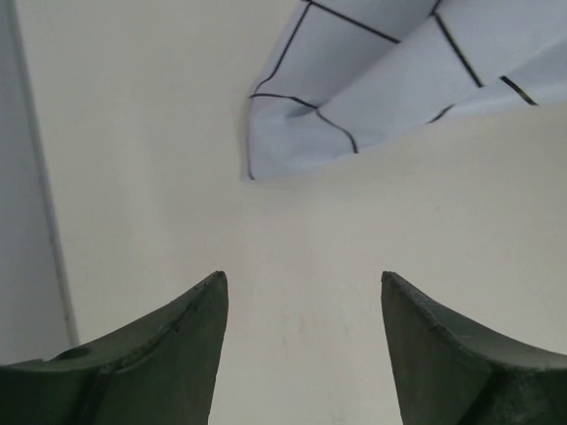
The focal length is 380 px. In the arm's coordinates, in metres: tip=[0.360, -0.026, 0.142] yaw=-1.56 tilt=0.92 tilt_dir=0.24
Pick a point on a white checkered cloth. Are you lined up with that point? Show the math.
White checkered cloth: at (359, 71)
Spot straight below the gripper: (357, 262)
Offset right in the picture ≈ 0.004 m
Offset up in the picture ≈ 0.134 m
Picture right, in the arm's axes = (cos(yaw), sin(yaw)) = (cos(-1.56), sin(-1.56)) = (0.011, -1.000)
Picture up, in the arm's axes = (-sin(yaw), cos(yaw)) = (1.000, 0.011)
Move = offset right × picture right + offset up × picture up = 0.004 × (0.011, -1.000) + 0.134 × (1.000, 0.011) = (0.134, -0.003) m
Target = tip + move = (0.360, -0.026) + (0.134, -0.003) = (0.494, -0.029) m
Distance to move = √(0.134² + (-0.003)²) = 0.134 m
Lined up (within 0.02 m)? 0.134 ≥ 0.02, so no
